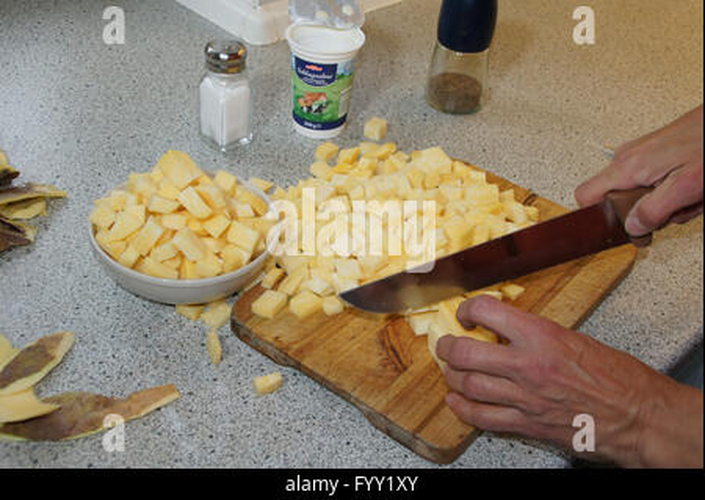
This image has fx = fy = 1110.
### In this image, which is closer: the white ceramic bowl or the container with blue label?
white ceramic bowl

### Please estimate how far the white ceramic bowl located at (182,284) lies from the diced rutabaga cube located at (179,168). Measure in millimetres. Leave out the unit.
101

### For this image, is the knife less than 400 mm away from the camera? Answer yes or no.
no

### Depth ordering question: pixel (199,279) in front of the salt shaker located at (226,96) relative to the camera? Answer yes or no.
yes

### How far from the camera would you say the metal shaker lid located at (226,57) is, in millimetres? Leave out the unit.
1008

